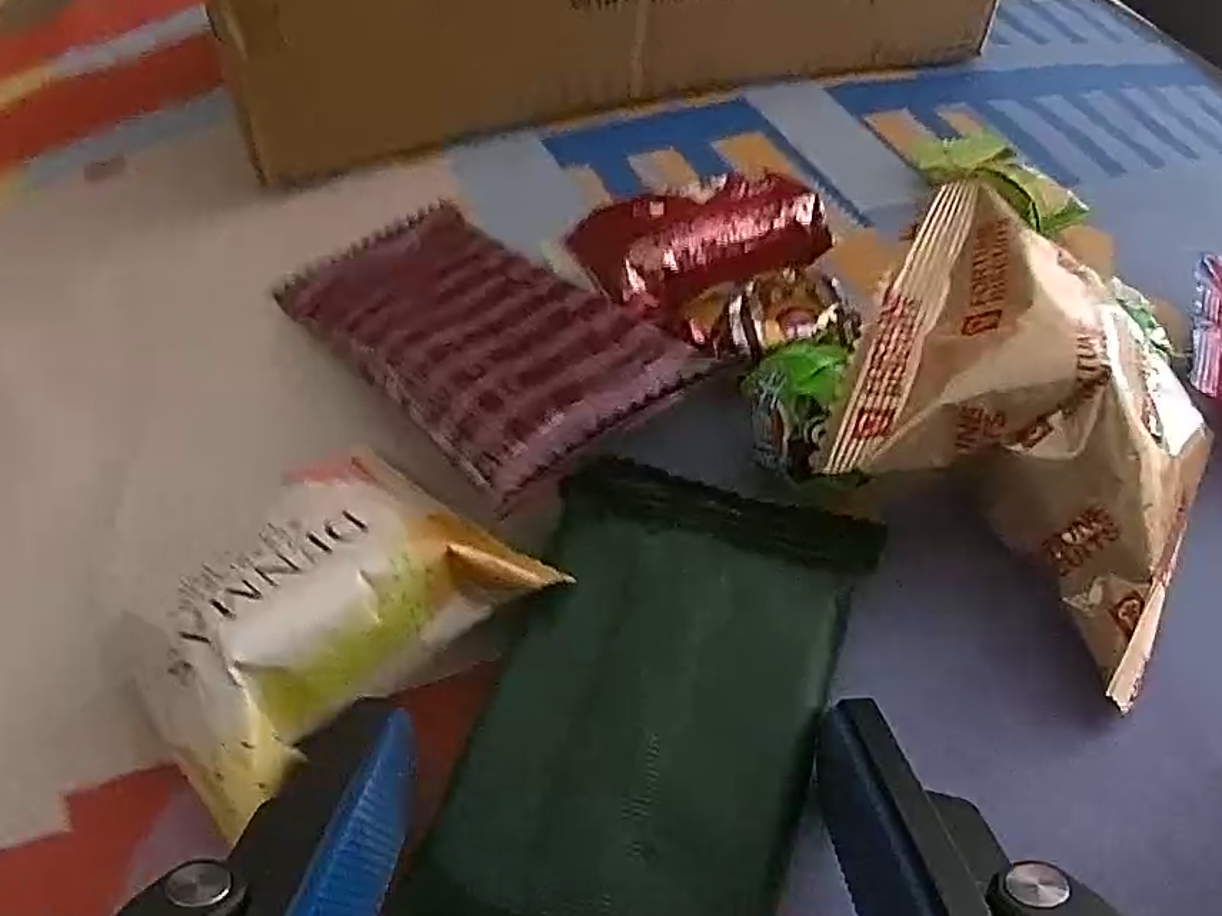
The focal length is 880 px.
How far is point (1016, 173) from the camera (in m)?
0.19
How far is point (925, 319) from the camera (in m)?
0.13
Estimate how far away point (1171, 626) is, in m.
0.14
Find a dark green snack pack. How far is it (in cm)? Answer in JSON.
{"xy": [580, 912], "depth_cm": 10.2}
